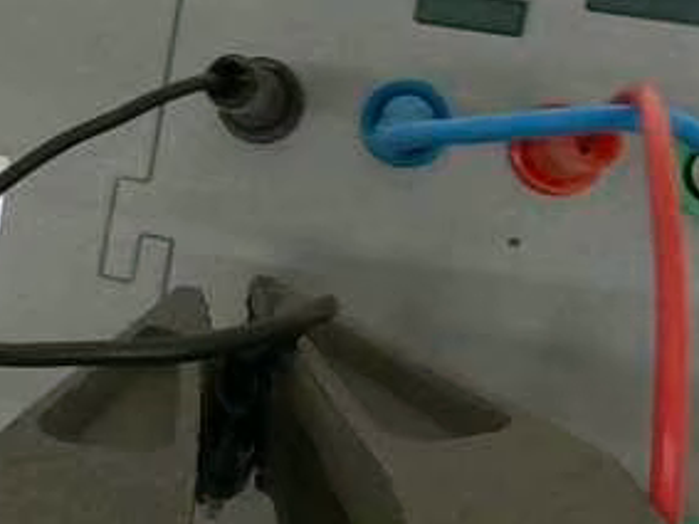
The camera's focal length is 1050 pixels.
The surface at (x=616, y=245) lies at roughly seventeen centimetres from the camera.
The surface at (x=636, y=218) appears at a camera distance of seventeen centimetres.
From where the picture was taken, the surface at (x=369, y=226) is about seventeen centimetres away.
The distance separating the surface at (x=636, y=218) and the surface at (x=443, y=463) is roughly nine centimetres.
